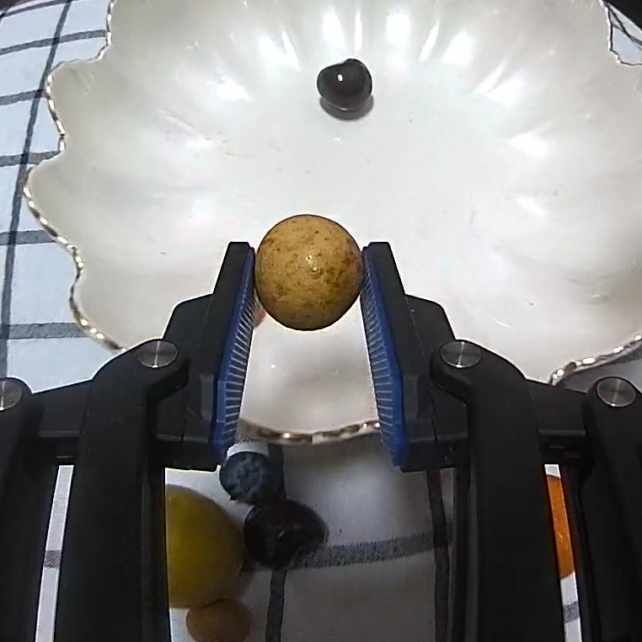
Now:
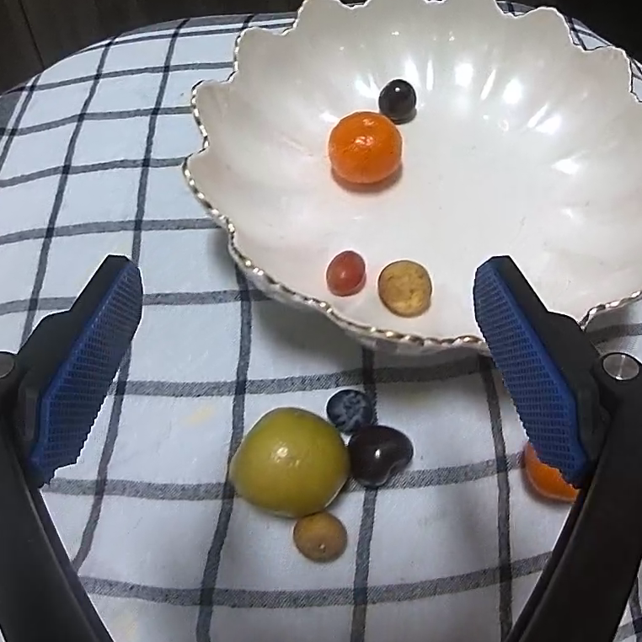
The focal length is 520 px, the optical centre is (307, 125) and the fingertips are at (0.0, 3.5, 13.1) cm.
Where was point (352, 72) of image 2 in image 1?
[260, 32]
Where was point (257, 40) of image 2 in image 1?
[137, 2]
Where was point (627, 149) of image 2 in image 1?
[606, 121]
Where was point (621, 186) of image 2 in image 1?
[598, 170]
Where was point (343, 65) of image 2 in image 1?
[248, 23]
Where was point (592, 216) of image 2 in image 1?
[560, 209]
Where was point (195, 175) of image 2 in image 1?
[37, 190]
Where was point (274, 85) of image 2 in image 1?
[160, 55]
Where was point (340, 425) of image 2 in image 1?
[236, 497]
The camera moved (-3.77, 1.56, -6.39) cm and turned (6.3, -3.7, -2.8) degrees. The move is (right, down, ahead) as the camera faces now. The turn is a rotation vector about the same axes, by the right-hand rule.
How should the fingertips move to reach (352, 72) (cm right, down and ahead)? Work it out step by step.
Same point in image 1: (260, 32)
Lens distortion: small
With the camera's turn undone = (260, 32) rotated by (-6.3, 3.7, 2.8) degrees = (297, 89)
Disparity in x = 297 - 352 = -55 px
Pixels from centre = 297 - 307 = -10 px
Depth = (focal length · move right - pixels from centre · move ahead) / disparity = (520 · (-3.77) - (-10) · (-6.39)) / (-55) = (-1960.4 - 63.9) / (-55) = -2024.3 / (-55) = 36.8 cm
Right of the camera = (x - centre x) · depth / focal length = (352 - 307) · 36.8 / 520 = 3.2 cm
Down from the camera = (y - centre y) · depth / focal length = (72 - 125) · 36.8 / 520 = -3.8 cm
Offset = (right, down, depth) - fingertips = (3.2, -3.8, 36.8) - (0.0, 3.5, 13.1) = (3.2, -7.3, 23.7) cm
Is that point where the fingertips would close? no
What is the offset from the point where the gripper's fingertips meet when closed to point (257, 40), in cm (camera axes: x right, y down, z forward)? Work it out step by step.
Same point in image 1: (137, 2)
Lens distortion: too large to triangulate
Depth by eye ≈ 33.5 cm
Right of the camera = (x - centre x) · depth / focal length = (257 - 307) · 33.5 / 520 = -3.2 cm
Down from the camera = (y - centre y) · depth / focal length = (40 - 125) · 33.5 / 520 = -5.5 cm
Offset = (right, down, depth) - fingertips = (-3.2, -5.5, 33.5) - (0.0, 3.5, 13.1) = (-3.2, -9.0, 20.4) cm
Is that point where the fingertips would close? no
